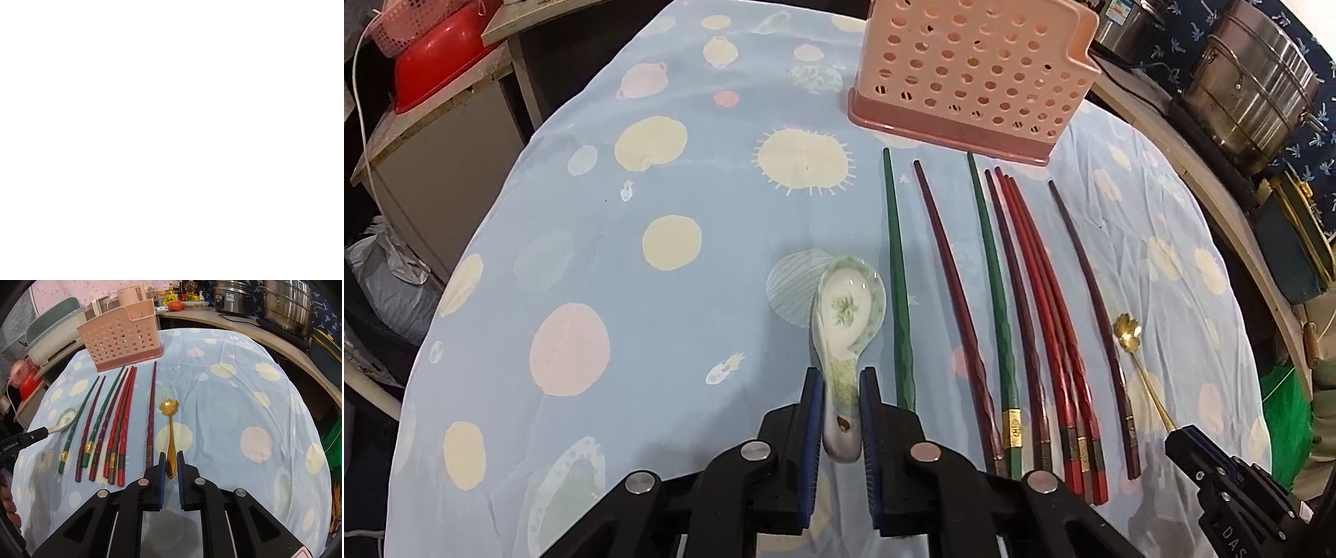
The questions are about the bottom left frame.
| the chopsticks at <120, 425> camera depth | 17.9 centimeters |
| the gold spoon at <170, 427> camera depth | 16.8 centimeters |
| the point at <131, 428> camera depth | 17.8 centimeters |
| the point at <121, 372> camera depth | 26.5 centimeters |
